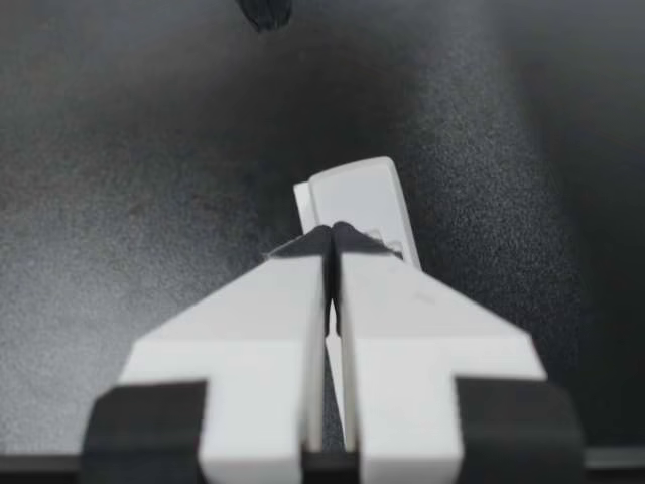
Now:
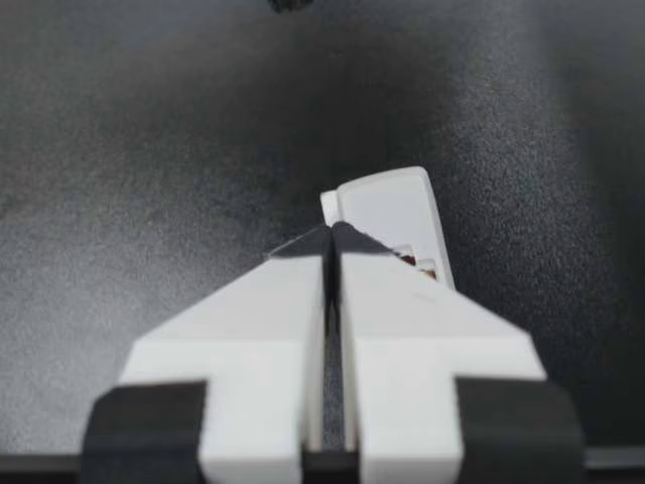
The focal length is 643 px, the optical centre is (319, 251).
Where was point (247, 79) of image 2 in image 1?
[222, 79]
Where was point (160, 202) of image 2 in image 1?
[141, 197]
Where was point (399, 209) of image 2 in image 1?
[367, 196]
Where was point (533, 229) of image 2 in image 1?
[493, 213]
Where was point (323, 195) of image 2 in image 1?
[296, 187]
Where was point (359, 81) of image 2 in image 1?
[328, 79]
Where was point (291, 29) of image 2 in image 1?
[263, 32]
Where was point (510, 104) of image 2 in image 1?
[470, 98]
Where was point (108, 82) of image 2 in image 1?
[88, 84]
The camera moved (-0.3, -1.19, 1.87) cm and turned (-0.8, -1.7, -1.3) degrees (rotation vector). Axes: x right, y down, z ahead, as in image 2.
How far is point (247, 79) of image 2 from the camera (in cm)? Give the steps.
Match in image 1: (222, 79)
Lens distortion: small
With the camera's turn undone = (222, 79) rotated by (0.8, 1.7, 1.3) degrees = (245, 68)
Disparity in y = 68 − 79 = -11 px
Pixels from centre = 68 − 251 = -183 px
Depth = (focal length × move down − pixels from centre × move ahead) / disparity = (643 × (-1.19) − (-183) × 1.87) / (-11) = (-765.17 − (-342.21)) / (-11) = -422.96 / (-11) = 38.5 cm
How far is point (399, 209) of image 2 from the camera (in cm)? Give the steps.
Match in image 1: (367, 196)
Lens distortion: small
With the camera's turn undone = (367, 196) rotated by (0.8, 1.7, 1.3) degrees = (388, 188)
Disparity in y = 188 − 209 = -21 px
Pixels from centre = 188 − 251 = -63 px
Depth = (focal length × move down − pixels from centre × move ahead) / disparity = (643 × (-1.19) − (-63) × 1.87) / (-21) = (-765.17 − (-117.81)) / (-21) = -647.36 / (-21) = 30.8 cm
